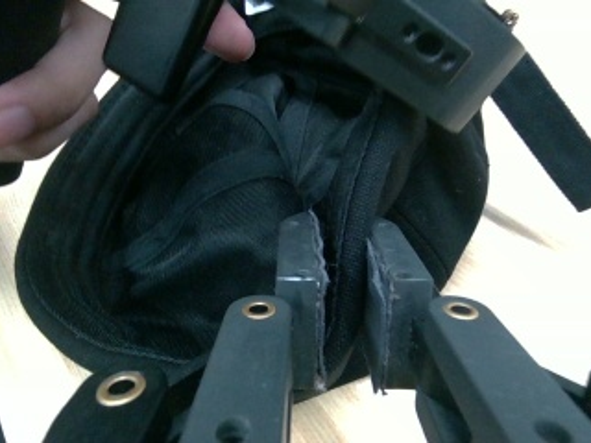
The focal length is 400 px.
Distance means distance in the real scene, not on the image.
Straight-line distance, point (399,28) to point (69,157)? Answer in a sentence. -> I get 15.2cm.
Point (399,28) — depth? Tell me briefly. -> Somewhere near 6.6cm.
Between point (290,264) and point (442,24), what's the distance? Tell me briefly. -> 5.0cm
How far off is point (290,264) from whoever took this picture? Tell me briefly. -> 8.0cm or so.
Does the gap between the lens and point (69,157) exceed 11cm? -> yes
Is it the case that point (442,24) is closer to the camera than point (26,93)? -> yes
